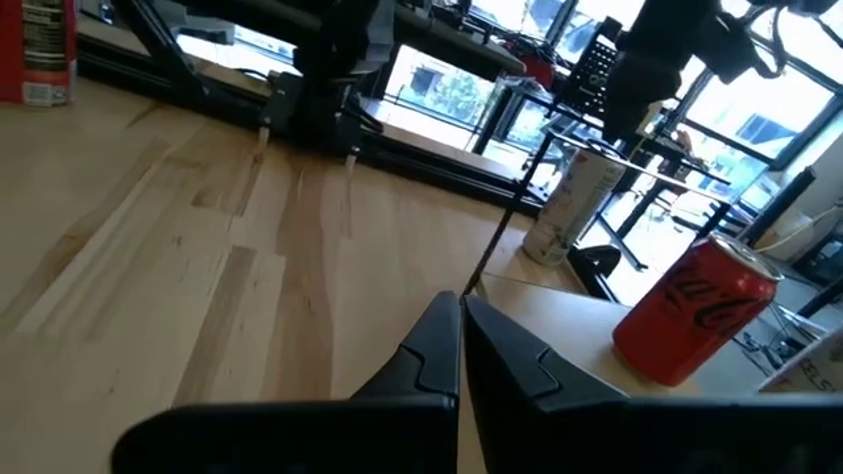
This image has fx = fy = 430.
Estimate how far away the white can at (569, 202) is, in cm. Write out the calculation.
Actual size: about 5.3 cm
Edges: (553, 190), (591, 217)
Size in the image = sqrt((591 - 553)^2 + (217 - 190)^2) = 47 px
Distance = focal length * actual size / size in the image = 430 * 5.3 / 47 = 48.5 cm
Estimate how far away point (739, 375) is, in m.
2.299
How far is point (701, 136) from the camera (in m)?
4.076
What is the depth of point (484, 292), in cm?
36.6
